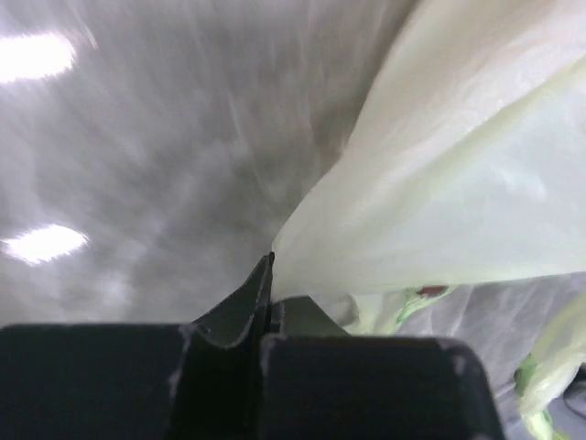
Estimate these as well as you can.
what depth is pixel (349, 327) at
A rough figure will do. 23 cm.
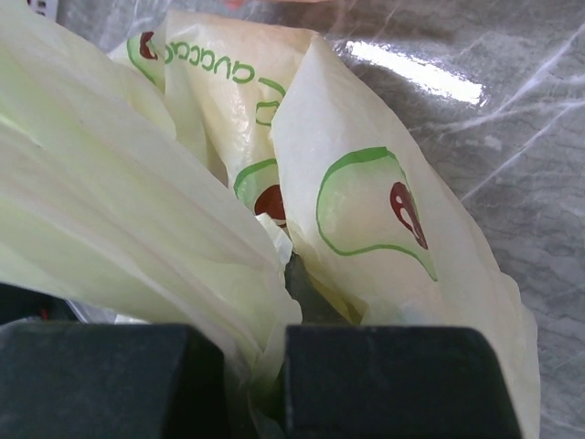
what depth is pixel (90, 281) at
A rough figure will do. 6 cm.
